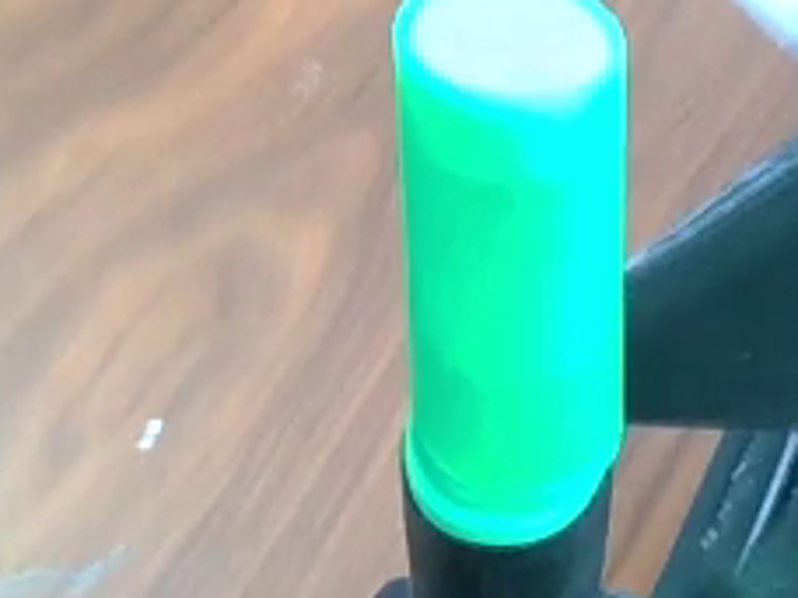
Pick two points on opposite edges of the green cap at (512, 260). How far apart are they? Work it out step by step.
Actual size ≈ 1.5 cm
Opposite edges: (407, 260), (624, 260)
Size in pixels = 624 − 407 = 217 px
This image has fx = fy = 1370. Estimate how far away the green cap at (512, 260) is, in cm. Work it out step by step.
Depth = focal length × actual size / size in pixels = 1370 × 1.5 / 217 = 9.5 cm
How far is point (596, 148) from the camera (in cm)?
8.8
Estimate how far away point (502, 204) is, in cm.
8.8
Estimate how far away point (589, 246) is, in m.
0.092
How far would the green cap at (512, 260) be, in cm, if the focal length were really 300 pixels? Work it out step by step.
Depth = focal length × actual size / size in pixels = 300 × 1.5 / 217 = 2.1 cm
